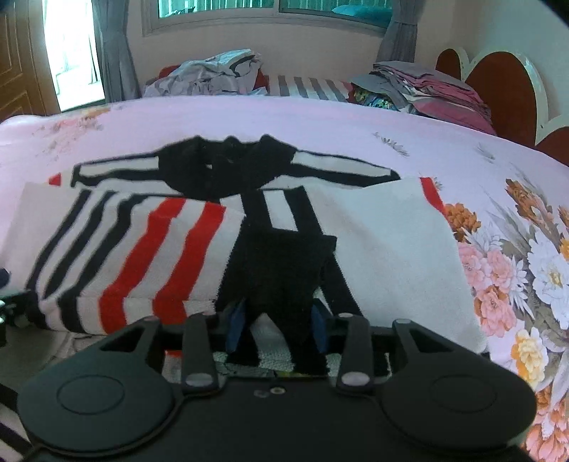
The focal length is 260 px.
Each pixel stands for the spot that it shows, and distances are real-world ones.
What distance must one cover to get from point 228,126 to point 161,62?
161.6 cm

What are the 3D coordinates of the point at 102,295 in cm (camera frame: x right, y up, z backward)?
(-12.0, -3.6, -14.8)

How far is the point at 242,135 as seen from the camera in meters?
0.312

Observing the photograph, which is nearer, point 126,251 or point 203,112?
point 126,251

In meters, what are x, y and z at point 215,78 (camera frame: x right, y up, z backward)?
(-0.304, 0.778, -1.055)

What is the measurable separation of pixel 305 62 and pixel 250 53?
0.462m

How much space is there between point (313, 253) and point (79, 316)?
0.174m

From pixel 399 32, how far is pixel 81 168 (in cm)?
187.0

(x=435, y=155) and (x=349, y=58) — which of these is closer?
(x=435, y=155)

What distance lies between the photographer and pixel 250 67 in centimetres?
113.6

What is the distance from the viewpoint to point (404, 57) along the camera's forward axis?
131.0 centimetres

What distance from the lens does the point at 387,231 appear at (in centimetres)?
20.4

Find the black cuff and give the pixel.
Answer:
(281, 274)

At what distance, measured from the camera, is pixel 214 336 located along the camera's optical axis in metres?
0.086

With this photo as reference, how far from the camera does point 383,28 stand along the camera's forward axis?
1.230 m

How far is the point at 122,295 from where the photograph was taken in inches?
5.97

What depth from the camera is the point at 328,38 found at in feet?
4.266

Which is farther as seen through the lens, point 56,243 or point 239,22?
point 239,22
